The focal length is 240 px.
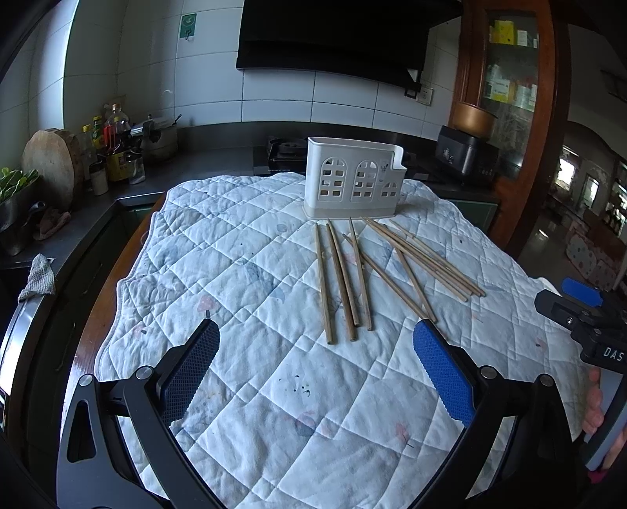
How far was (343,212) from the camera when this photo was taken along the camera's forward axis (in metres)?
0.448

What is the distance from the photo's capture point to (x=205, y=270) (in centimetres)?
30.6

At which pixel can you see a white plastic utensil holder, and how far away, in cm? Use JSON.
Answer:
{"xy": [353, 180], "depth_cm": 41.2}

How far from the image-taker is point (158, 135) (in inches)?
27.36

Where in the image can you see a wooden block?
(53, 165)

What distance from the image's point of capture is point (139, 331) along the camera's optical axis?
211mm

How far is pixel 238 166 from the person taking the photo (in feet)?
2.465

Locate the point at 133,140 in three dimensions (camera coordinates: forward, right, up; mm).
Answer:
(575, -619, 380)

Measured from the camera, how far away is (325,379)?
202mm

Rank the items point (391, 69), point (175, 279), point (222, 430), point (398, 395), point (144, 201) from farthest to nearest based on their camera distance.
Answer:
point (391, 69) → point (144, 201) → point (175, 279) → point (398, 395) → point (222, 430)

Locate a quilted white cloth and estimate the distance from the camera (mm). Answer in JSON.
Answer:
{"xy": [235, 274], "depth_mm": 307}

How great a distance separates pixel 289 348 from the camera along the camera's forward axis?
227 millimetres

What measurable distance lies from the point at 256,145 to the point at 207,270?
0.899 meters

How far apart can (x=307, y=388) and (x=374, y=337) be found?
0.094 m

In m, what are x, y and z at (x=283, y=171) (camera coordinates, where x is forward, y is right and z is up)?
(0.731, -0.104, 0.259)

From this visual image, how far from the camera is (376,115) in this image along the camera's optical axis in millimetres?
1083

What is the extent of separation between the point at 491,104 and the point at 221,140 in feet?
4.699

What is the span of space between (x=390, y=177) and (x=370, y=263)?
0.618 ft

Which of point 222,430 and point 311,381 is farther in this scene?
point 311,381

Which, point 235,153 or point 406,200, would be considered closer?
point 406,200
